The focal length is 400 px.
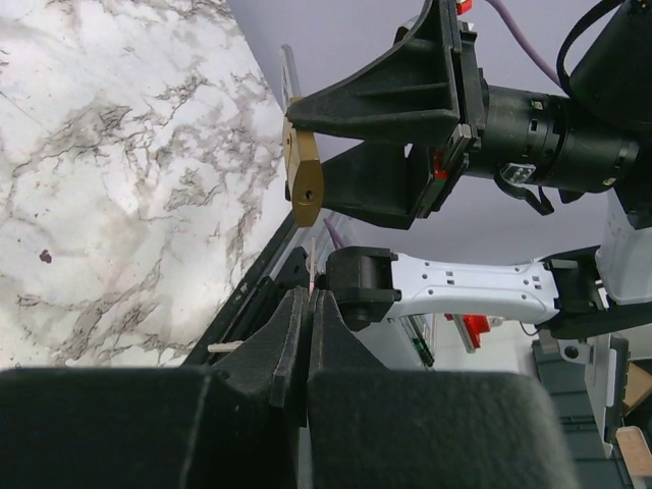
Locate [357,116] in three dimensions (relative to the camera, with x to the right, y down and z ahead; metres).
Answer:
(0.013, -0.064, 0.192)

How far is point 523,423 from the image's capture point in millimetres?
31

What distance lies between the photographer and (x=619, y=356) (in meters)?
0.551

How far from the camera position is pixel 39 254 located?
274 mm

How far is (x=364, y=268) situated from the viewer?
431 millimetres

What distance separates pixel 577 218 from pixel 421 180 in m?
0.562

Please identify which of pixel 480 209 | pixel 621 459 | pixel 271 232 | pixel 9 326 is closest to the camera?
pixel 9 326

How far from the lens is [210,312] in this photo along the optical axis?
401 mm

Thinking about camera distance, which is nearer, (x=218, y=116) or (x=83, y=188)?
(x=83, y=188)

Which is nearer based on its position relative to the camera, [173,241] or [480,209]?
[173,241]

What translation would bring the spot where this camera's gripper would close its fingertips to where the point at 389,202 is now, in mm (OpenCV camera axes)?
(46, -49, 110)

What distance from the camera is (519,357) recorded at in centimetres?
260.9

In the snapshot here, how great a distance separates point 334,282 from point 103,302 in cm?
22.1

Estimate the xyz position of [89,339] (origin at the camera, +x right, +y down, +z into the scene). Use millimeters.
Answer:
(-176, 66, 290)

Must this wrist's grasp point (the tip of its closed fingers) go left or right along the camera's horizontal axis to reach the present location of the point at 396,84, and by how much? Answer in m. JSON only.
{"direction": "right", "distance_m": 0.042}

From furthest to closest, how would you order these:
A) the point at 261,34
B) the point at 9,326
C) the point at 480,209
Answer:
the point at 480,209, the point at 261,34, the point at 9,326

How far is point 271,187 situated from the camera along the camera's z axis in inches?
22.08

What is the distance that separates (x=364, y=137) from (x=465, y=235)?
0.584 metres

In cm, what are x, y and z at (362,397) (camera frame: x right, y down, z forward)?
(0.3, 1.2, 3.2)

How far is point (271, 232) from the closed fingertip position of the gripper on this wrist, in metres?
0.393

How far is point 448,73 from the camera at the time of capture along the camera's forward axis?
19.7 cm

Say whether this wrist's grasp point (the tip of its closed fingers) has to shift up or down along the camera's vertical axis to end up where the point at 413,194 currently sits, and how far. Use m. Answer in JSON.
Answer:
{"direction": "up", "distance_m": 0.054}

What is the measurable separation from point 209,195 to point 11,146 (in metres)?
0.189

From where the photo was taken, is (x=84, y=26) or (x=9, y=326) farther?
(x=84, y=26)

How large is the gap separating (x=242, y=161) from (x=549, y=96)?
37.1 centimetres

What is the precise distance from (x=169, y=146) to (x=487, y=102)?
31.5cm

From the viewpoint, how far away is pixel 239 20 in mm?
607
